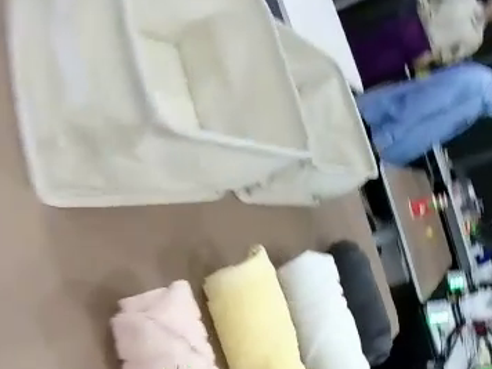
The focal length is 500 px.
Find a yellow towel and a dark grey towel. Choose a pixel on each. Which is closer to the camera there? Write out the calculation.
Yellow towel: pixel (245, 296), depth ≈ 48.9 cm
Dark grey towel: pixel (368, 310), depth ≈ 80.4 cm
Depths: 48.9 < 80.4
Closer: yellow towel
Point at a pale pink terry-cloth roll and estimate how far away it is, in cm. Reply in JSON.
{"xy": [159, 330], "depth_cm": 35.2}
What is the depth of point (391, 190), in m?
2.099
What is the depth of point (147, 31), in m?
0.521
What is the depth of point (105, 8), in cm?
30.5
